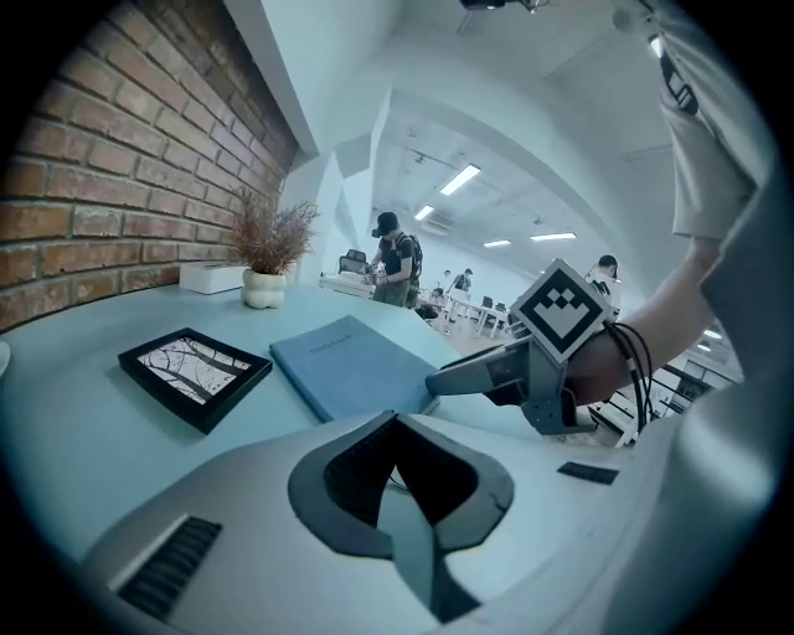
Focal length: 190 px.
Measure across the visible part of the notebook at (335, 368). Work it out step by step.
True size ~ 18.4 cm
Endpoints: (285, 374), (425, 360)
Apparent size = sqrt((425 - 285)**2 + (374 - 360)**2) = 141 px
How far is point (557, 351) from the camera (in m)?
0.119
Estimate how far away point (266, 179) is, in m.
0.585
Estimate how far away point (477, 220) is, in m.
4.299
